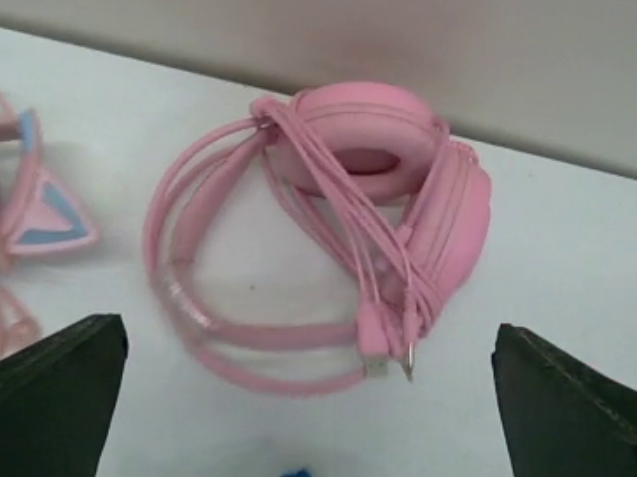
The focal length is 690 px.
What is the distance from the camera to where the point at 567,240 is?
55.1cm

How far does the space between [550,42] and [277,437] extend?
299mm

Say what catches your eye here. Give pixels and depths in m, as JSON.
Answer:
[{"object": "pink headphones", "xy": [377, 149], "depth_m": 0.411}]

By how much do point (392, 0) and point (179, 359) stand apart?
0.816 feet

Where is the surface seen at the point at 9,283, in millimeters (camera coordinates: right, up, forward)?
(-180, -27, 403)

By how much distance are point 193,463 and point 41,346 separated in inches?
12.05

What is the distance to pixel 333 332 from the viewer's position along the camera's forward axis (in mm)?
449

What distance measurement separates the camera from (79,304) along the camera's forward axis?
41.2 cm

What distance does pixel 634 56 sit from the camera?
0.431 metres

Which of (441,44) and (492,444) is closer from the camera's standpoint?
(441,44)

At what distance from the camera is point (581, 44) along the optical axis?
0.424 m

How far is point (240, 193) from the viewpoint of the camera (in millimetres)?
469

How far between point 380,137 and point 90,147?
0.612ft

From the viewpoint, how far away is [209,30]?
444mm

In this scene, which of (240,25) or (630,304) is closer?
(240,25)

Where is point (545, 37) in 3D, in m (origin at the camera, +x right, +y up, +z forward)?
(0.139, 0.123, 0.421)

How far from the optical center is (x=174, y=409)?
0.412 meters

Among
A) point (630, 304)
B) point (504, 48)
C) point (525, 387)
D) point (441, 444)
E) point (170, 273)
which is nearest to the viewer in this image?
point (525, 387)
